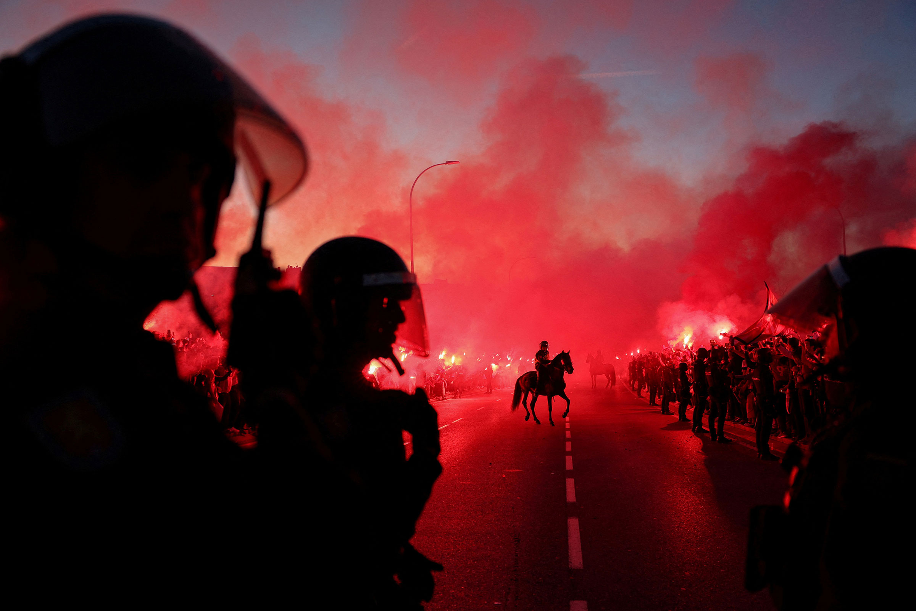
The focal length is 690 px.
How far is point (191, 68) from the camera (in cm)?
85.7
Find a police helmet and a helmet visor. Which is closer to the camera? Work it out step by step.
Police helmet: pixel (362, 280), depth ≈ 152.4 cm
Helmet visor: pixel (410, 309), depth ≈ 173.0 cm
Comparison: 152.4 < 173.0
Closer to the camera: police helmet
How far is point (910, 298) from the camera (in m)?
1.303
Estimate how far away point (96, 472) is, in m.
0.704
